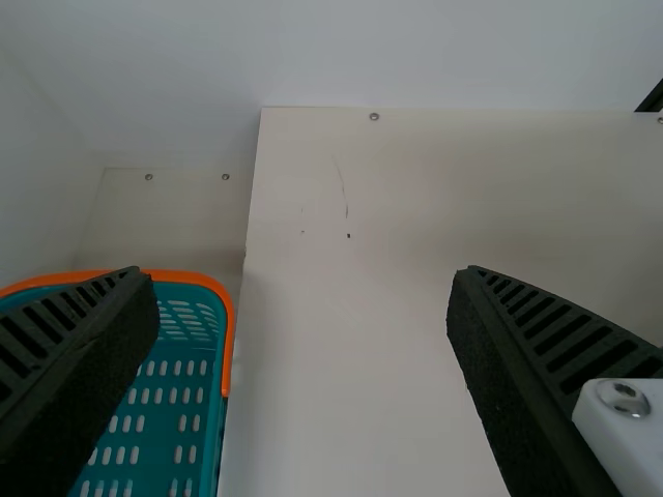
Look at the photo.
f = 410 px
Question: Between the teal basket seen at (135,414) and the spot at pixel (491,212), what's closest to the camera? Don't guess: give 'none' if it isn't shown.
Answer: teal basket seen at (135,414)

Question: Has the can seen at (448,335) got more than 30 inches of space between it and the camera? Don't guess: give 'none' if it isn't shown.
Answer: none

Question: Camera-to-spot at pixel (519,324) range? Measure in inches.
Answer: 3.5

